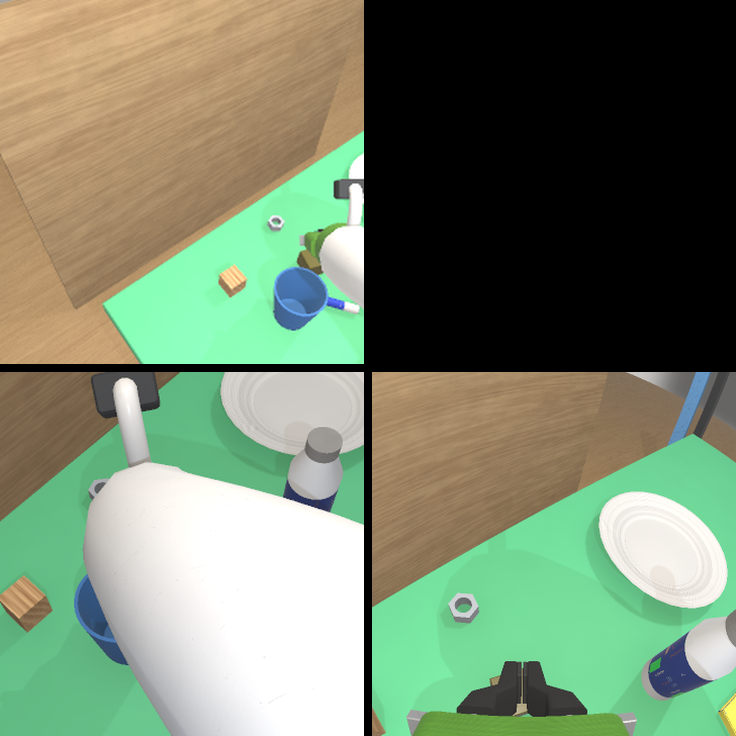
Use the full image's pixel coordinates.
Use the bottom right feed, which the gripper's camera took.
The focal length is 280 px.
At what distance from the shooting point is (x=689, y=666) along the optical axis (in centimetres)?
18.3

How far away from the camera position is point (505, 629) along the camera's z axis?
257 mm

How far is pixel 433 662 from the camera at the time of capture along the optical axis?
8.71 inches

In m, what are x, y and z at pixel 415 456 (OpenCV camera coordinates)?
(-0.300, -0.216, 0.525)

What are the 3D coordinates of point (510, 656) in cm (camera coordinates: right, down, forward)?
(-3.9, 9.5, 24.1)

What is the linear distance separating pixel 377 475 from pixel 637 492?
1.662 feet

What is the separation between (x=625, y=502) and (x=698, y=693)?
270 millimetres

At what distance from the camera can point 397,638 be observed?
0.227 meters

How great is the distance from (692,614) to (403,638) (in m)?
0.322

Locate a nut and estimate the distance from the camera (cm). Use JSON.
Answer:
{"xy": [462, 601], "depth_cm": 26.0}

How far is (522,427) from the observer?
27.96 inches

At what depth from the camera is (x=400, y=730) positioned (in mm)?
175

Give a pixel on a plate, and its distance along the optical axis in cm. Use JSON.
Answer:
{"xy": [663, 549], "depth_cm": 36.0}

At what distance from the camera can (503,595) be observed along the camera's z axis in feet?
0.918

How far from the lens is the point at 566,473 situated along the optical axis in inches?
41.34

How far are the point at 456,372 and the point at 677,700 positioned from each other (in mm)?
650

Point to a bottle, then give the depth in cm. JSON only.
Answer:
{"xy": [703, 653], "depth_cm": 17.1}
